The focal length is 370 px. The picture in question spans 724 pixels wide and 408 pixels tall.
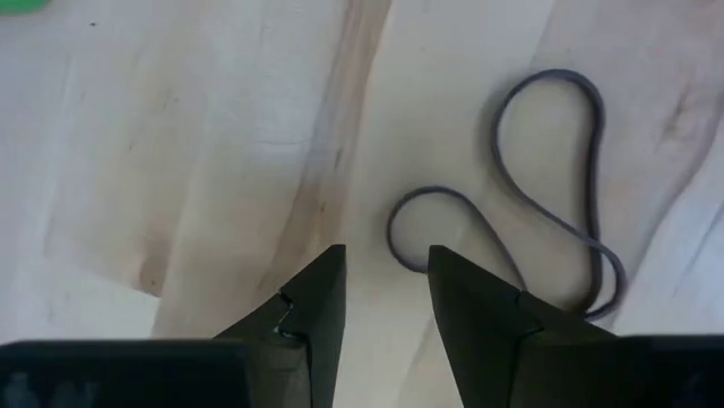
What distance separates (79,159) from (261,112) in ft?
0.208

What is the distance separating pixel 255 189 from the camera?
0.118 meters

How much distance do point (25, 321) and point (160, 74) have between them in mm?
101

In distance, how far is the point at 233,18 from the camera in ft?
0.362

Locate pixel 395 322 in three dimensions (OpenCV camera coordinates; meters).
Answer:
(0.012, 0.039, 0.122)

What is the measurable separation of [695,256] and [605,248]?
27 mm

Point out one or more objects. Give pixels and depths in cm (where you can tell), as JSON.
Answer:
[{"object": "dark band", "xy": [532, 194]}, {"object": "wooden counter", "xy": [170, 170], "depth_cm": 11.9}]

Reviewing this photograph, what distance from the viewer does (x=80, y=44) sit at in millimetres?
114

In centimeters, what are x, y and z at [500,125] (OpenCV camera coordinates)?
(4.2, -2.3, 11.0)

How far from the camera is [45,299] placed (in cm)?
12.8

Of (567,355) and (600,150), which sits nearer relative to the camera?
(567,355)

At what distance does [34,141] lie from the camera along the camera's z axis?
4.71 inches

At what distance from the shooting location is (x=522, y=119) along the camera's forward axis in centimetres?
10.9

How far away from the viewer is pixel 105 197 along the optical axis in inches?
4.78

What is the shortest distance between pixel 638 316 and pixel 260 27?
0.486 ft

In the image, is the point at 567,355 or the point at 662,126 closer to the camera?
the point at 567,355

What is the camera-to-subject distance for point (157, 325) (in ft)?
0.418
